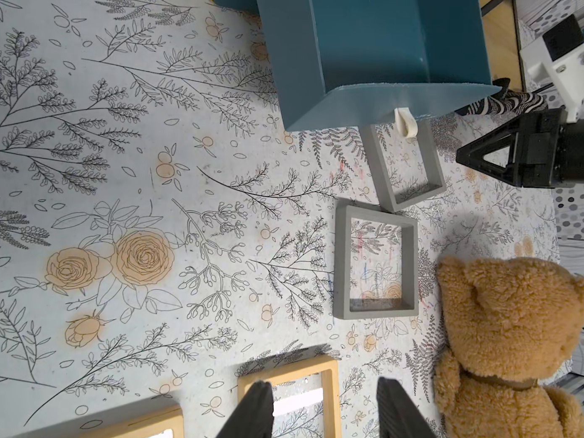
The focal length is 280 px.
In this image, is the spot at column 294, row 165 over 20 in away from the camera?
No

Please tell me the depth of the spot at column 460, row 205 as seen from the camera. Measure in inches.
That's 16.3 in.

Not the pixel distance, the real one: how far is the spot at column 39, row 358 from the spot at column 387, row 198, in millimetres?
Roughly 324 mm in a straight line.

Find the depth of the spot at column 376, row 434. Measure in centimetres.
It's 29.4 cm away.

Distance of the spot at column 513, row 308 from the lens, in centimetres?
It's 28.5 cm away.

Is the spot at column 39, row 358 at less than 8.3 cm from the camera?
No

